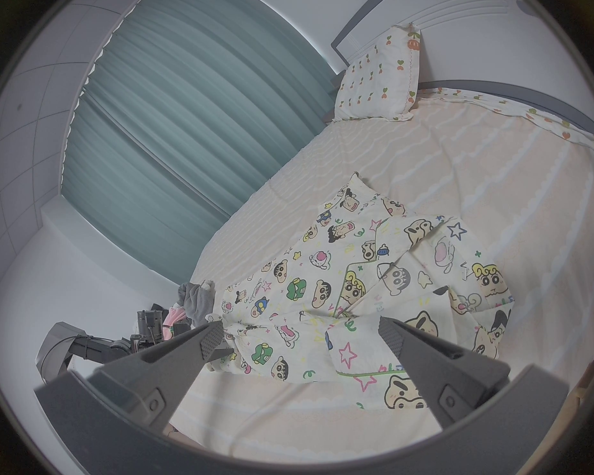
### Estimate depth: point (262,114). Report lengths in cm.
120 centimeters

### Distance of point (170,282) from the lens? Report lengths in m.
2.15 meters

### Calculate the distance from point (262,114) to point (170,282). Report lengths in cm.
259 centimeters

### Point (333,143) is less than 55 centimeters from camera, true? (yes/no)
No

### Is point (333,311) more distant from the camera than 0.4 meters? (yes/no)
No

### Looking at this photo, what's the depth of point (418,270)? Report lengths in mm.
184 millimeters

